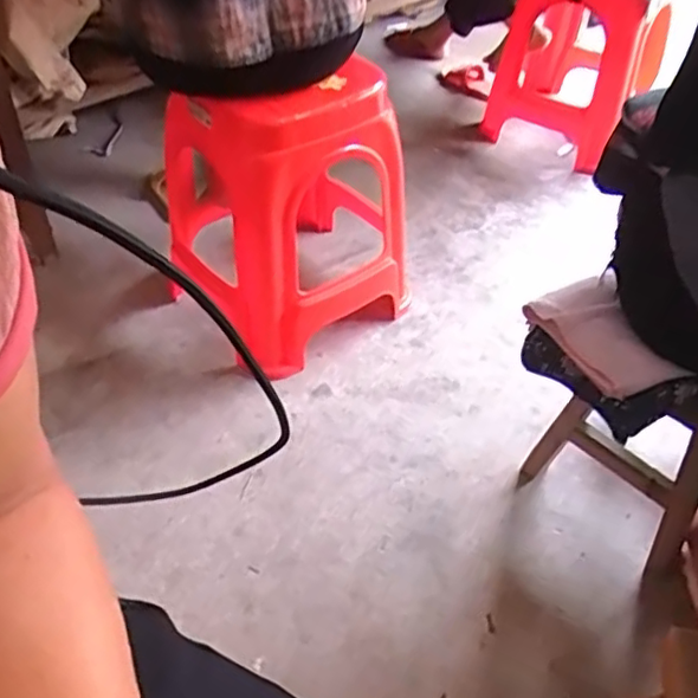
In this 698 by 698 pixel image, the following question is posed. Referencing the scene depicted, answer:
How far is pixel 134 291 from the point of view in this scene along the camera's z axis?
1.600 metres

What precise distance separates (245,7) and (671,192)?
24.77 inches

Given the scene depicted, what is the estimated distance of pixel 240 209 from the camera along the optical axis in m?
1.217

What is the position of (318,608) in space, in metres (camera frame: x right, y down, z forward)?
(-0.043, 0.370, 1.011)

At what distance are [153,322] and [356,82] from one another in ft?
2.177

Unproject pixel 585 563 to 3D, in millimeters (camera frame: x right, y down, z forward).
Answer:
(360, 328, 1084)

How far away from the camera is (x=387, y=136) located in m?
1.233

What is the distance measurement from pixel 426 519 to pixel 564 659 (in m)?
0.288

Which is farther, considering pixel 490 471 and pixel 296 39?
pixel 490 471

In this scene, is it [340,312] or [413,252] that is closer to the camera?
[340,312]

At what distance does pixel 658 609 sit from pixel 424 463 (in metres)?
0.419

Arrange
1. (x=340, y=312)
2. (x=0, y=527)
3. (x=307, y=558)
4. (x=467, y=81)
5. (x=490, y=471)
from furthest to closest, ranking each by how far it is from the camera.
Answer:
1. (x=467, y=81)
2. (x=340, y=312)
3. (x=490, y=471)
4. (x=307, y=558)
5. (x=0, y=527)

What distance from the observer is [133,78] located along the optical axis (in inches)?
82.54

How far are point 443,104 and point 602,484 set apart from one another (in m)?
1.605

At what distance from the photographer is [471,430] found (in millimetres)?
1277

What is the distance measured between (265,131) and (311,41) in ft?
0.532

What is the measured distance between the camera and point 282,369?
53.05 inches

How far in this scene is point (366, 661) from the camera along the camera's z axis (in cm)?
97.4

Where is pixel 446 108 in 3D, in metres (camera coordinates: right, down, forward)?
(0.317, -0.781, 2.303)

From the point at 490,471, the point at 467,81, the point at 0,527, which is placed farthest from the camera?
the point at 467,81

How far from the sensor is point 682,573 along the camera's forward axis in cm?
105.3

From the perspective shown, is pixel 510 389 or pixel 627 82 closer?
pixel 510 389

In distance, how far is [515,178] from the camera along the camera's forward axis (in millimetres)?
2112
